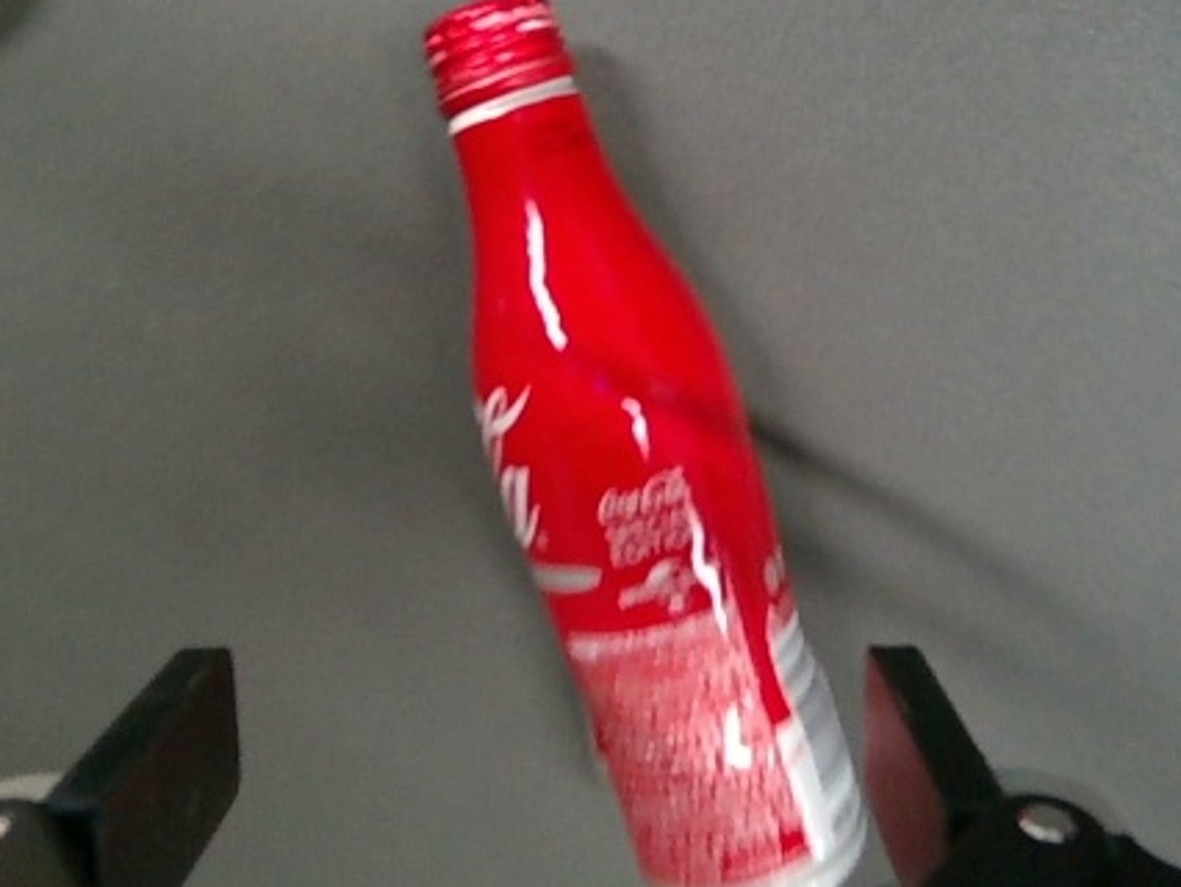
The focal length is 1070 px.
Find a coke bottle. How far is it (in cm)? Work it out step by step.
Position in the image: (608, 403)
Endpoints: (502, 500), (748, 423)
Span in the image = sqrt((748 - 502)^2 + (500 - 423)^2) = 258 px
Actual span ≈ 5.2 cm
Depth = focal length * actual span / span in the image = 1070 * 5.2 / 258 = 21.6 cm
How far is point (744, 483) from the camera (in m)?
0.216
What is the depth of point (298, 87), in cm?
25.0
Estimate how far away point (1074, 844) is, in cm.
9.2
